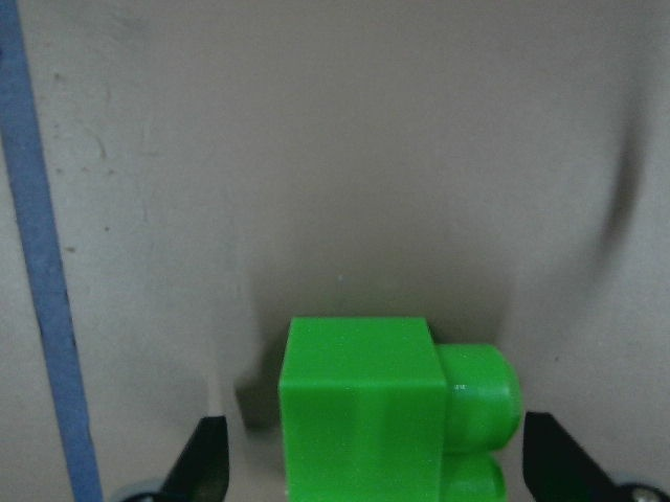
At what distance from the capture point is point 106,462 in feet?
0.524

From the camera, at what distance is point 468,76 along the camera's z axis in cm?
11.6

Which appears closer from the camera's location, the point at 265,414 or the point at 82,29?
the point at 82,29

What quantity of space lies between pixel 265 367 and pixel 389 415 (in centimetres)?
4.8

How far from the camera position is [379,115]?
0.393 ft

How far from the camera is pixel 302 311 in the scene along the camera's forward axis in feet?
0.455

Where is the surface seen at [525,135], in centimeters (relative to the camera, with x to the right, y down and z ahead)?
(4.7, -2.9, 12.1)

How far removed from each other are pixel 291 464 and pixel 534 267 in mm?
81

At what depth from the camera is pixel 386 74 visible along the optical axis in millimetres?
116

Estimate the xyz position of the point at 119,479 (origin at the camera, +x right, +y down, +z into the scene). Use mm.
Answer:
(-73, 77, 162)

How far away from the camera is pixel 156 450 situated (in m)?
0.157

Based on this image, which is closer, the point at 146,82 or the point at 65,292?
the point at 146,82

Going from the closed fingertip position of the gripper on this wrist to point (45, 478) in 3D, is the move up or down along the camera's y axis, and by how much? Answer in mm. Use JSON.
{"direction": "down", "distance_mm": 19}

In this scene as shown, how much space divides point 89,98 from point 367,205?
7.4cm

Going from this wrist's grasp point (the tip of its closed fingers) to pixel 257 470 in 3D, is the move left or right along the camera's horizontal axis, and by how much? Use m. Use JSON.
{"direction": "left", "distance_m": 0.038}

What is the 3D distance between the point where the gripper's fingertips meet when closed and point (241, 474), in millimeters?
46

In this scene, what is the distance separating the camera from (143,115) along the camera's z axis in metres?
0.121

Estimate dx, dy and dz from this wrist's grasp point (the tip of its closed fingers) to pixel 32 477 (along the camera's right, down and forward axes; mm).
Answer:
(-114, 19, 3)

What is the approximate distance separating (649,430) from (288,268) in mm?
123

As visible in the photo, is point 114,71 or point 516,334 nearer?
point 114,71

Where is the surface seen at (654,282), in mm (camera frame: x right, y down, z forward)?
(88, 9, 134)

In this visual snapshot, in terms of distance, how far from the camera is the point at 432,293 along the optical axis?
136 millimetres

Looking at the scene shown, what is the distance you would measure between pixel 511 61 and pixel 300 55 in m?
0.050

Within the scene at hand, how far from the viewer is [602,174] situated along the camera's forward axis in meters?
0.124
